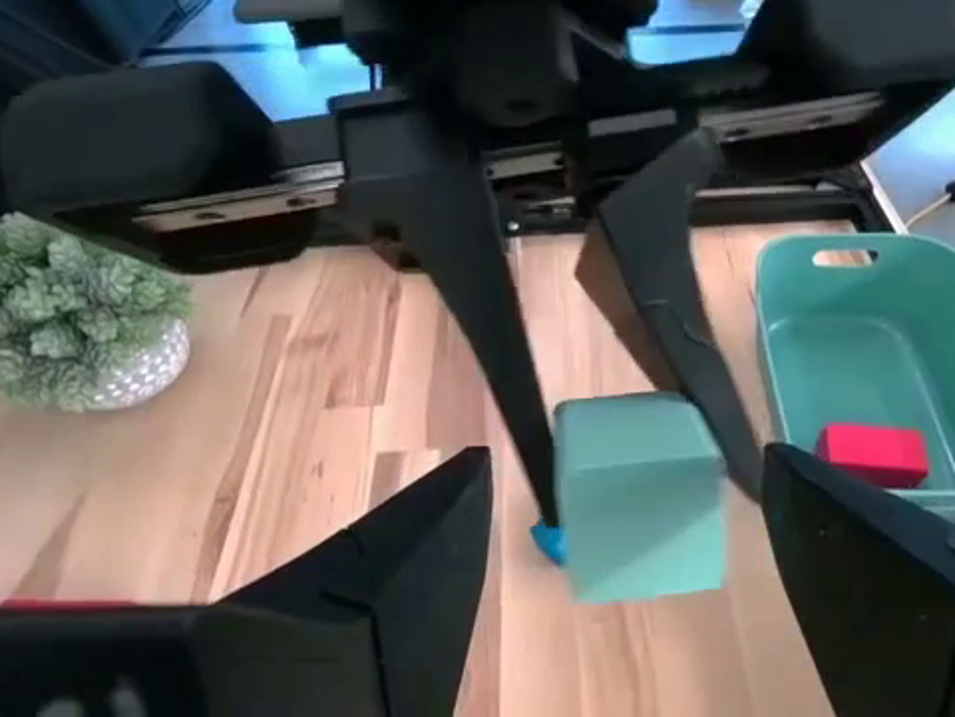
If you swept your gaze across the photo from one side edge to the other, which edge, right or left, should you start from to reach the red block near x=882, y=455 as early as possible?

Right

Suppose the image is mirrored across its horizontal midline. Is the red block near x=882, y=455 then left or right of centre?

Right

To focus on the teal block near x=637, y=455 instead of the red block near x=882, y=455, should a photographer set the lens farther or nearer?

Nearer

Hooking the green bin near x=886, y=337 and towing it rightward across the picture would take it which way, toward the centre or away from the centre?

Away from the centre

